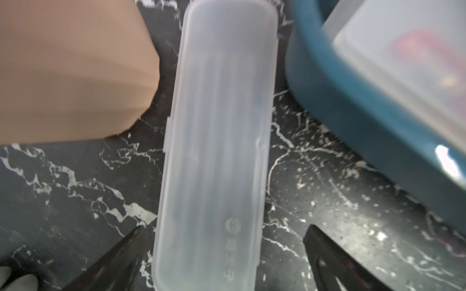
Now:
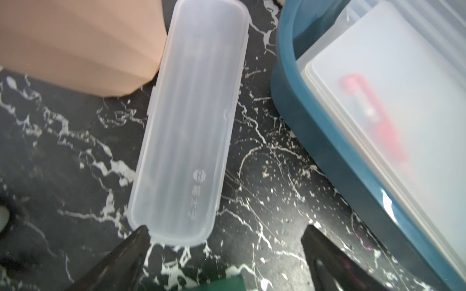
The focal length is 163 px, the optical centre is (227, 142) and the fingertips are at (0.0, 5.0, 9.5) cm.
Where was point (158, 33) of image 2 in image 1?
[148, 57]
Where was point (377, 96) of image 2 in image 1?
[455, 53]
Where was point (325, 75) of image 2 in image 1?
[368, 44]
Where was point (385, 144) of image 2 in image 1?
out of view
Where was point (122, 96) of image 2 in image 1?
[122, 133]
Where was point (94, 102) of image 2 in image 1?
[95, 146]
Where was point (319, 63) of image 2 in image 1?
[357, 30]
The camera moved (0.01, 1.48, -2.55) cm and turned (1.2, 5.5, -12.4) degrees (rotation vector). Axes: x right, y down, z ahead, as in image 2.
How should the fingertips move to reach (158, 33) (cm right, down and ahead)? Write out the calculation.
Same point in image 1: (148, 57)
Lens distortion: small
Without the rotation = (148, 57) rotated by (-1.2, -5.5, 12.4) degrees = (150, 40)
Disparity in x = 150 - 158 = -8 px, too small to triangulate
Estimated depth ~ 13.2 cm
Right of the camera ~ -5.6 cm
Down from the camera ~ -8.2 cm
From the fingertips = (right, down, depth) - fingertips = (-5.6, -8.2, 13.2) - (0.0, 5.0, 9.5) = (-5.6, -13.2, 3.7) cm
Would the fingertips close on that exact spot? no
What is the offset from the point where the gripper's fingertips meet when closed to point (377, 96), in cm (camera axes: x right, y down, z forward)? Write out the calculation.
Same point in image 1: (455, 53)
Lens distortion: small
Without the rotation = (455, 53) rotated by (-1.2, -5.5, 12.4) degrees = (424, 110)
Disparity in x = 424 - 377 = 47 px
Pixels from centre = 424 - 227 = 197 px
Depth = (focal length * move right - pixels from centre * move ahead) / disparity = (163 * 0.01 - 197 * (-2.55)) / 47 = (1.63 - (-502.35)) / 47 = 503.98 / 47 = 10.7 cm
Right of the camera ~ 9.9 cm
Down from the camera ~ -2.8 cm
From the fingertips = (right, down, depth) - fingertips = (9.9, -2.8, 10.7) - (0.0, 5.0, 9.5) = (9.9, -7.8, 1.2) cm
Would the fingertips close on that exact spot? no
